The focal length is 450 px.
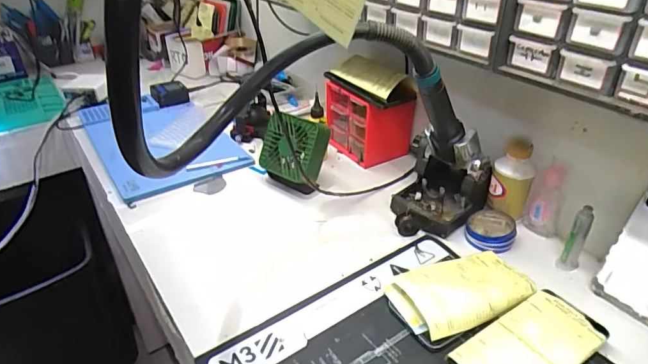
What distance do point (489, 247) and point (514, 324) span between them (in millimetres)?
133

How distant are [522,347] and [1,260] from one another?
93.7cm

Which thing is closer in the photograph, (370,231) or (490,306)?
(490,306)

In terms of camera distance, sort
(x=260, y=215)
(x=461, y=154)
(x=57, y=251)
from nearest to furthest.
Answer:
1. (x=461, y=154)
2. (x=260, y=215)
3. (x=57, y=251)

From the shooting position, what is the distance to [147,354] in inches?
50.11

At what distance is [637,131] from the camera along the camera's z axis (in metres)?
0.498

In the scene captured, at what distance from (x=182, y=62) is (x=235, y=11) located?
0.552 ft

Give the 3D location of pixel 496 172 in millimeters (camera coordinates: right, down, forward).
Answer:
(229, -13, 593)

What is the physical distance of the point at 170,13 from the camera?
100.3 cm

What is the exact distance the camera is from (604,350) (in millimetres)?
450

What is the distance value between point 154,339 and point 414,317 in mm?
1042

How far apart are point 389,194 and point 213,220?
10.95 inches

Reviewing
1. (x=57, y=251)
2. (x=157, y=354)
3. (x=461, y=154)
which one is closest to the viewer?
(x=461, y=154)

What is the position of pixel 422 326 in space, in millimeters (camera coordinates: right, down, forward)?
(102, 149, 462)

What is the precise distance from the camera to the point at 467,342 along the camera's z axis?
441 mm

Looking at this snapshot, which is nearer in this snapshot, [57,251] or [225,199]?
[225,199]

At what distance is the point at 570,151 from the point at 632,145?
0.064 m

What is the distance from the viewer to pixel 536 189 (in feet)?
1.906

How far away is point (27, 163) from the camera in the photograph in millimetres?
845

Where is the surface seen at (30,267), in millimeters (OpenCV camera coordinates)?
(-584, 170, 883)

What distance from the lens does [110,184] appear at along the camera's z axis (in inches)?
26.46

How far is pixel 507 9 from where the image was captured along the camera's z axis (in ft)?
1.425
